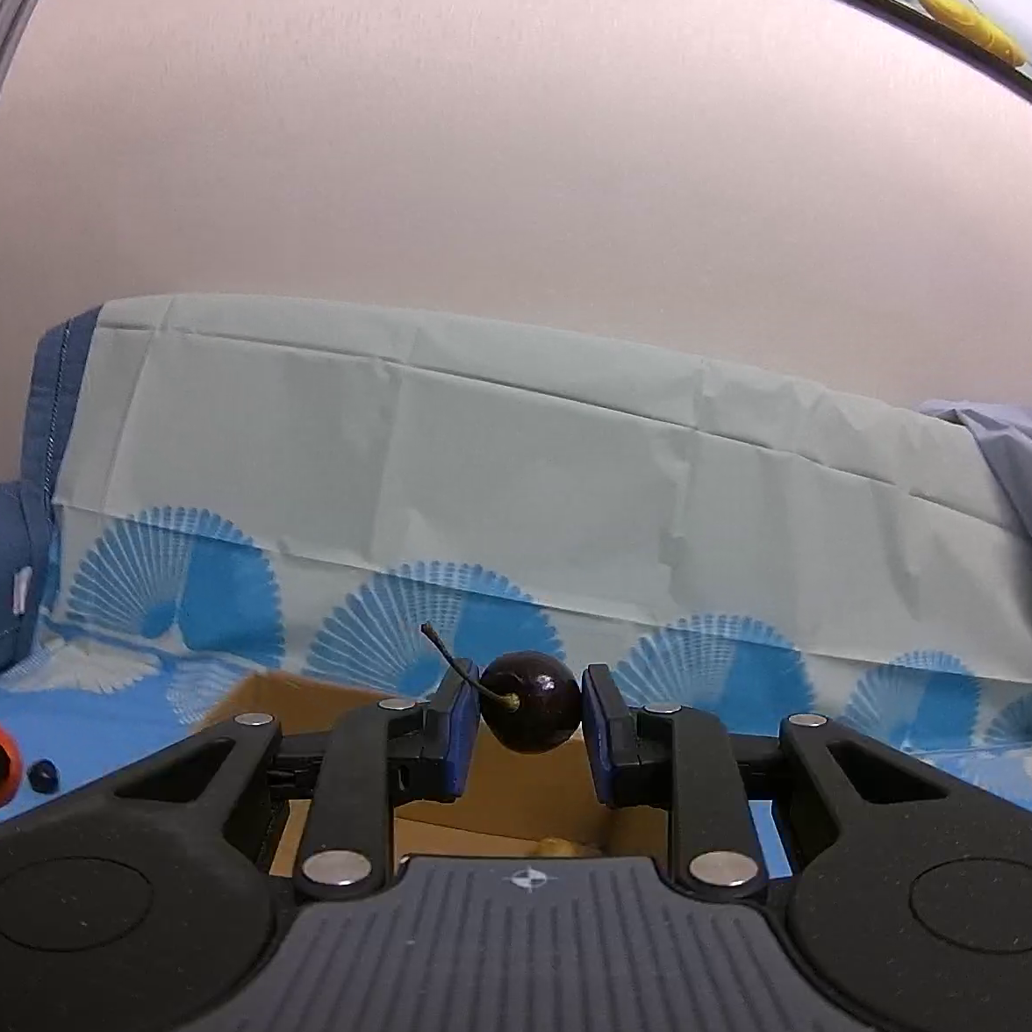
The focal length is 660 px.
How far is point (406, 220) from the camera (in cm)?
80.1
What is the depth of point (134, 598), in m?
0.631
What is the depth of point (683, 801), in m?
0.071
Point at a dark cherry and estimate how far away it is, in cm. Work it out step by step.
Pixel: (529, 713)
Edge pixels: (524, 651), (538, 754)
Size in pixels = sqrt((538 - 524)**2 + (754 - 651)**2) = 104 px
True size ~ 2.1 cm
Distance = focal length * true size / size in pixels = 660 * 2.1 / 104 = 13.3 cm
